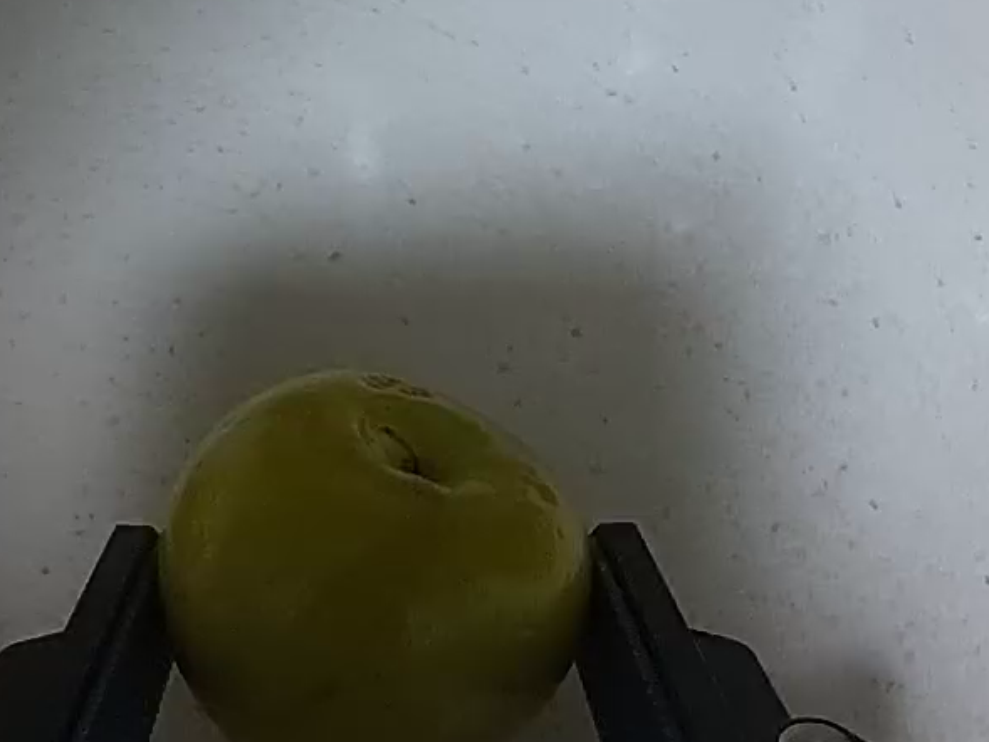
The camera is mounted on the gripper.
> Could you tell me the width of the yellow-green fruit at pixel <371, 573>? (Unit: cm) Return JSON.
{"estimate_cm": 4.2}
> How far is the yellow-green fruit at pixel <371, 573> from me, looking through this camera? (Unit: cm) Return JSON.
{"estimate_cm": 9.3}
